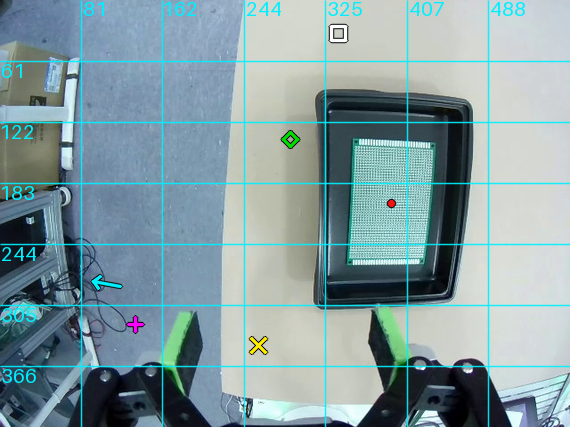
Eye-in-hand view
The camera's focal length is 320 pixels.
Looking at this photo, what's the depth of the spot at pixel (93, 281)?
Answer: Maybe 133.1 cm.
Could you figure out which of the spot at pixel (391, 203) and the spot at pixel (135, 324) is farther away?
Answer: The spot at pixel (135, 324) is further away.
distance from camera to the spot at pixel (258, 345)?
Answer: Looks like 33.3 cm.
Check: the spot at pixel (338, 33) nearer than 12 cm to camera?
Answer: no
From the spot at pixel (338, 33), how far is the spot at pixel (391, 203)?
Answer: I get 16.3 cm.
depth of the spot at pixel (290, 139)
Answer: The camera is 27.7 cm from the spot at pixel (290, 139).
